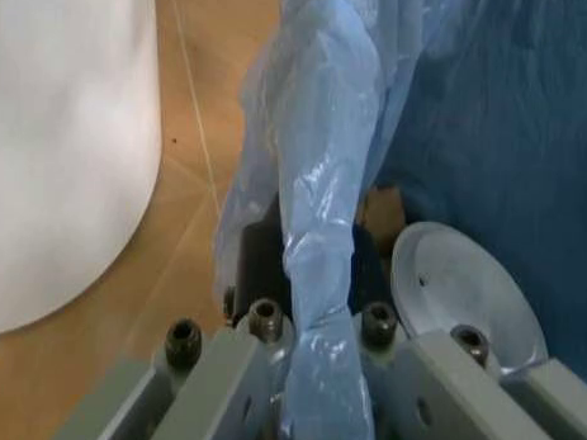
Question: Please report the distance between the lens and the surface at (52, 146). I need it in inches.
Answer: 10.2

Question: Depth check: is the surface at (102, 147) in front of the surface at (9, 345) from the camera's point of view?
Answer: Yes.

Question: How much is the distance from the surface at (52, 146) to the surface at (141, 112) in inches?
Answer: 3.9

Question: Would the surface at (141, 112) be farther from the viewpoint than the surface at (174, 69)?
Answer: No.

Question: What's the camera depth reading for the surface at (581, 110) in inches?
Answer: 7.9

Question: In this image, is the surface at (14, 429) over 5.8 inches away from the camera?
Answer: Yes.

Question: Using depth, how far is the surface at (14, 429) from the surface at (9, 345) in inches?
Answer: 2.4

